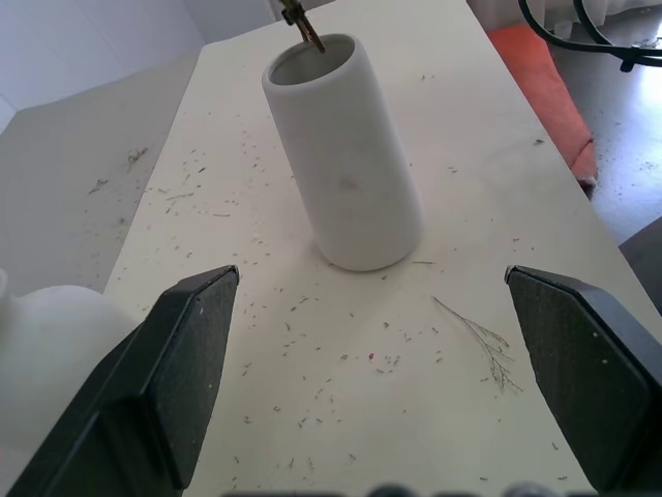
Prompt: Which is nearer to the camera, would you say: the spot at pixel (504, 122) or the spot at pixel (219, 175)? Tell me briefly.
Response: Should be the spot at pixel (504, 122).

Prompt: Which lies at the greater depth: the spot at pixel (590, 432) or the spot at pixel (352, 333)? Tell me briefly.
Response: The spot at pixel (352, 333), by depth.

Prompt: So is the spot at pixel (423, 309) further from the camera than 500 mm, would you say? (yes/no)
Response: No.

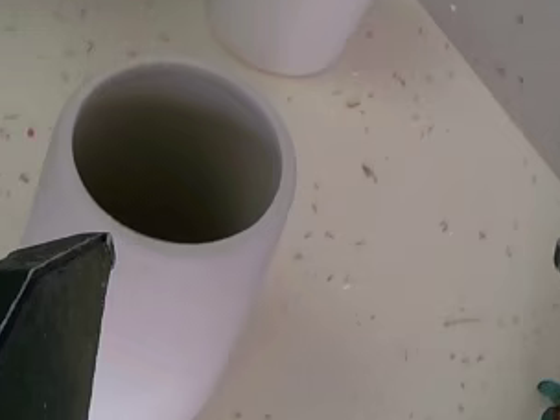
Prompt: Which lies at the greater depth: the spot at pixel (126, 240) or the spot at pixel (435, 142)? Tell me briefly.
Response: The spot at pixel (435, 142), by depth.

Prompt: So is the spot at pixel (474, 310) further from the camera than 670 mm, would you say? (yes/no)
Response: No.

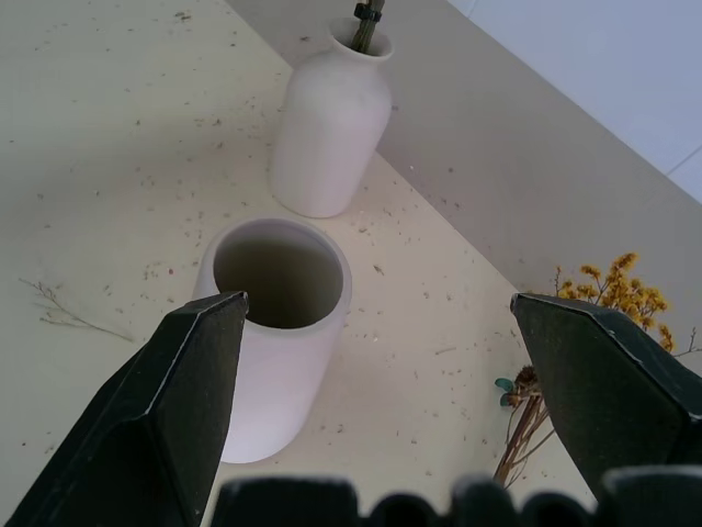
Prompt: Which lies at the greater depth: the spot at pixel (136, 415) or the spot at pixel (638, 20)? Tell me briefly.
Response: The spot at pixel (638, 20), by depth.

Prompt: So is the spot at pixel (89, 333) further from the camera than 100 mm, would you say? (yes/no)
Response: Yes.

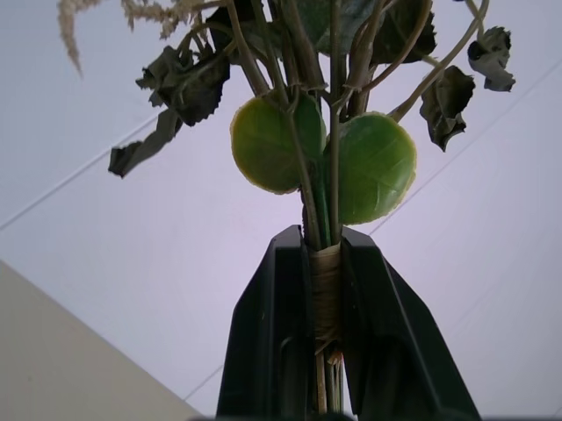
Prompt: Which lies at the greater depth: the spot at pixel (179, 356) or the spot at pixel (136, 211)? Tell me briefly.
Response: The spot at pixel (179, 356), by depth.

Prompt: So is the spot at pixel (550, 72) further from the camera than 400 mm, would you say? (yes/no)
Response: Yes.

